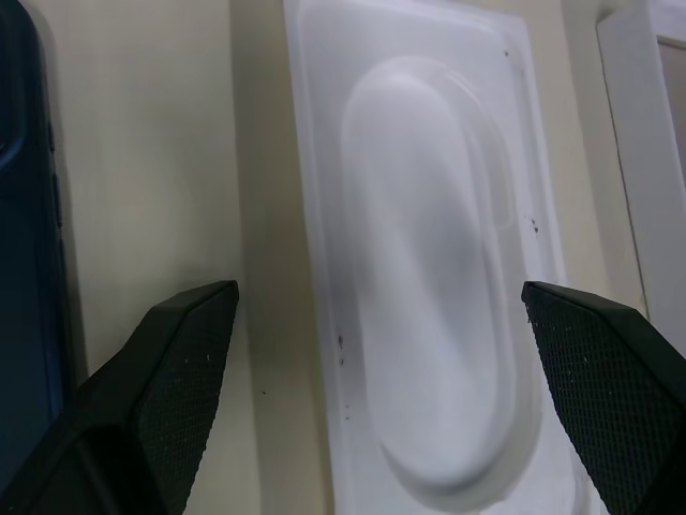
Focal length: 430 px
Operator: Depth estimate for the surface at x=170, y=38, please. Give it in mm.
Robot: 104mm
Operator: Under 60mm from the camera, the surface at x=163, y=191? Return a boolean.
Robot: false
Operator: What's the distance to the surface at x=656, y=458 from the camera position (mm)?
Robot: 61mm
